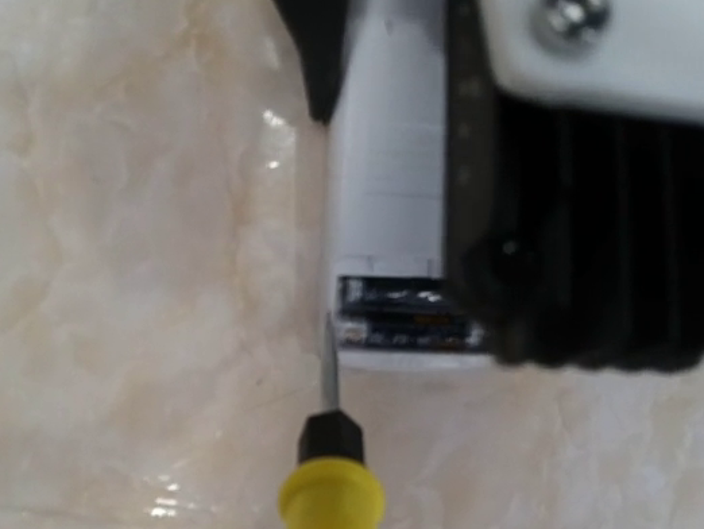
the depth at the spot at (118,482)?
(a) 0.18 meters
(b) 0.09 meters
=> a
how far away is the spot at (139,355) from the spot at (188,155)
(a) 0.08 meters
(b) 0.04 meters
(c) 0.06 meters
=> c
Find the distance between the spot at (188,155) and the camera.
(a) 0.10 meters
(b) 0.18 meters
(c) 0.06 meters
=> b
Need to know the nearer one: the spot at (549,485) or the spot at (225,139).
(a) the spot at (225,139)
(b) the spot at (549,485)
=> a
